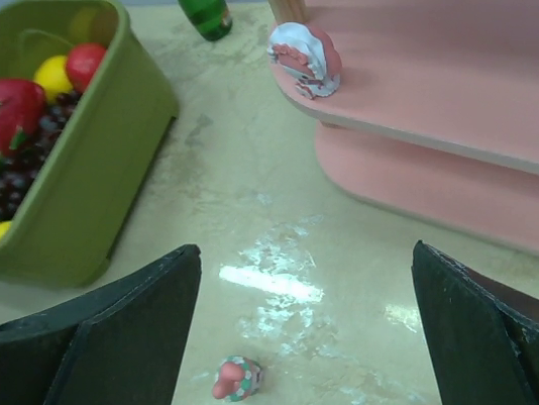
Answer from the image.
Question: Planning a pinch grasp: is the pink figurine at column 303, row 48 narrower than the 8 centimeters finger gap? (yes/no)
Answer: yes

Question: Along the viewing direction, how far away is the yellow fruit at column 51, row 77 in cm?
Answer: 60.6 centimeters

Question: Along the viewing direction, how far away is the pink figurine at column 303, row 48 in cm?
Answer: 27.2 centimeters

Question: Where along the depth axis is the small rounded figurine at column 240, row 375, counting from the camera in cm?
Answer: 38.7 centimeters

Question: What's the physical length of the pink figurine at column 303, row 48 in cm?
Answer: 6.3 centimeters

